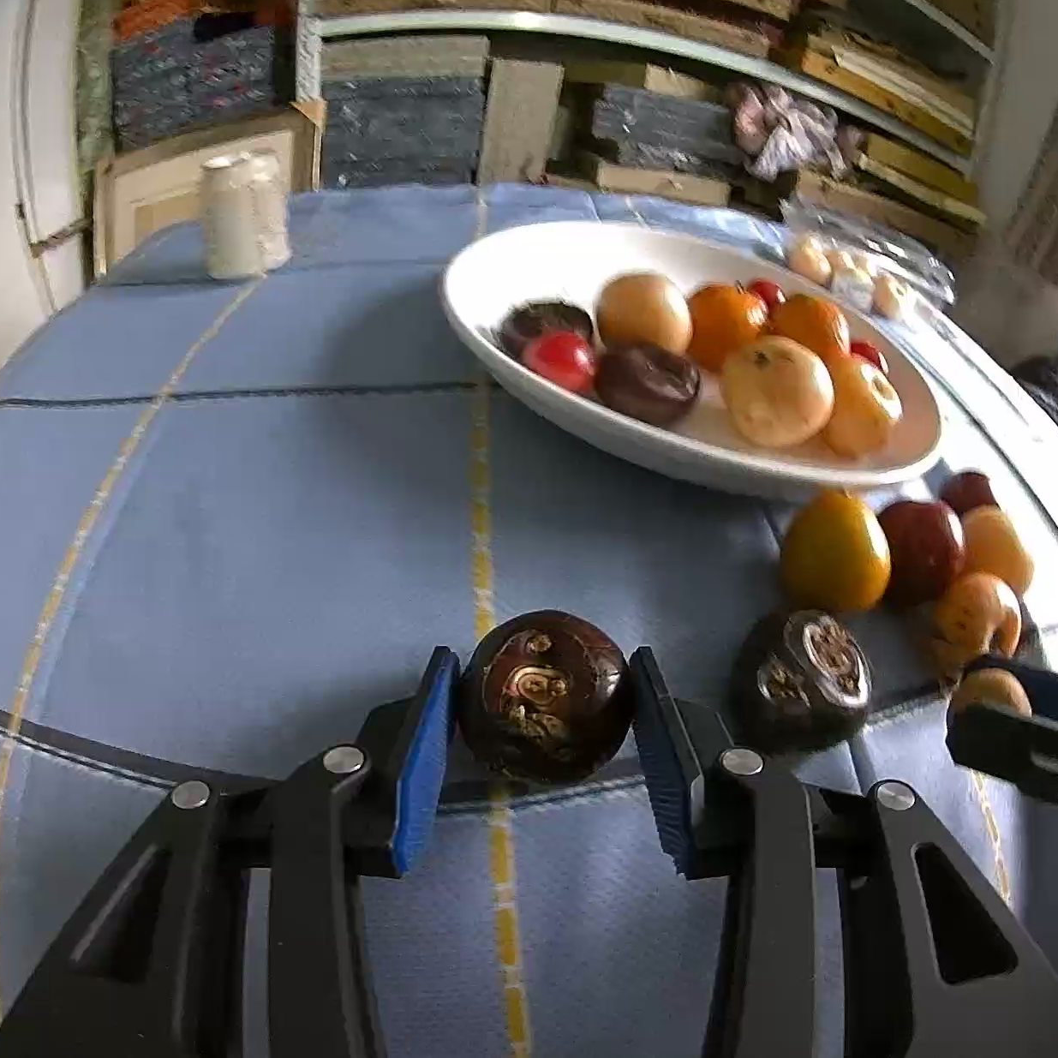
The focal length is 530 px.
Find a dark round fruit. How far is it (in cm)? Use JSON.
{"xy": [544, 703], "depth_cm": 10.5}
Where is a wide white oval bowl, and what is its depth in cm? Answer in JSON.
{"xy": [516, 266], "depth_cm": 26.7}
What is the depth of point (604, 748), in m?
0.106
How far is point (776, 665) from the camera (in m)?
0.123
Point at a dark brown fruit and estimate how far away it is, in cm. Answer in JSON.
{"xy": [801, 677], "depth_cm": 12.0}
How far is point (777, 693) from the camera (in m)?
0.118
